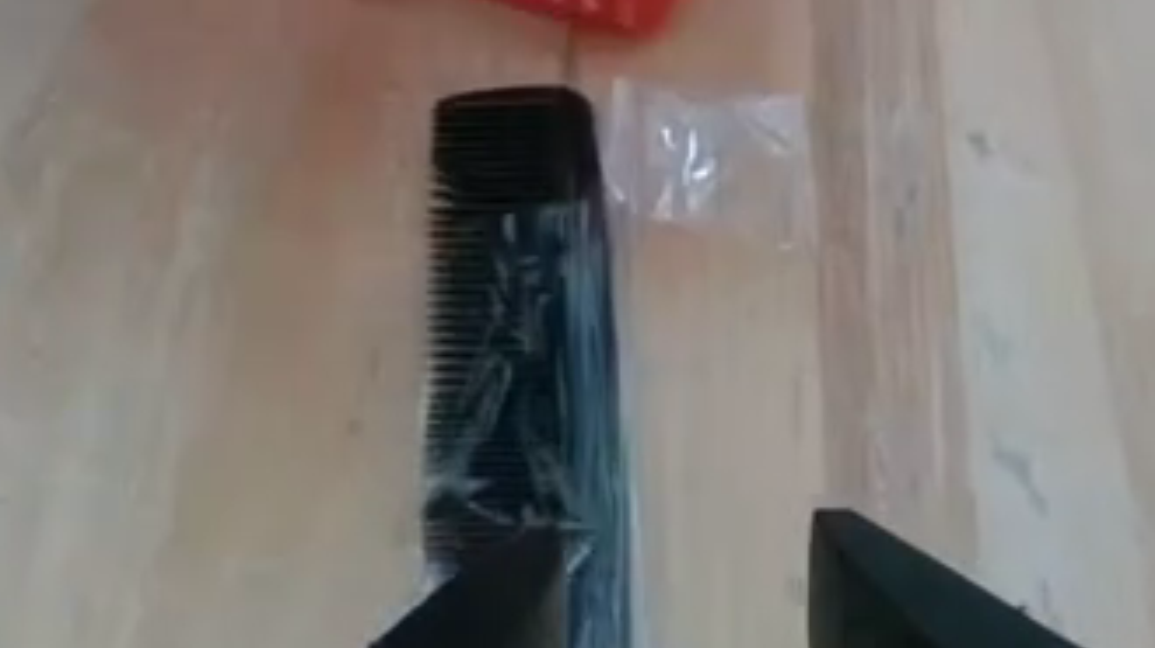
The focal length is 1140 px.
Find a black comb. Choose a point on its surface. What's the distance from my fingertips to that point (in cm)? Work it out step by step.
Where the fingertips would meet: at (681, 554), depth ≈ 11.0 cm
Black comb: at (523, 369), depth ≈ 17.5 cm
Forward = object depth − fingertip depth = 17.5 − 11.0 = 6.5 cm
Right of the fingertips ≈ -1.8 cm
Down from the fingertips ≈ -1.7 cm
Total distance = √(forward² + right² + down²) = √(6.5² + (-1.8)² + (-1.7)²) = 7.0 cm
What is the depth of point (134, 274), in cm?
18.3
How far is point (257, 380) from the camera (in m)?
0.174
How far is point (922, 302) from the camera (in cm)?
18.6
